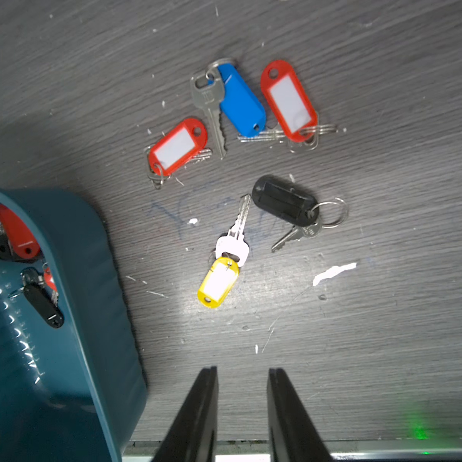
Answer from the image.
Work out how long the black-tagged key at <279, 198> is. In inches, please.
Around 1.9 inches
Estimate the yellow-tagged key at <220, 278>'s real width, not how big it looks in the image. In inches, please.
Around 0.9 inches
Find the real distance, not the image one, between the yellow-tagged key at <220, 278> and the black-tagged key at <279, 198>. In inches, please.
Around 3.0 inches
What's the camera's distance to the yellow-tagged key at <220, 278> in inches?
Around 8.1 inches
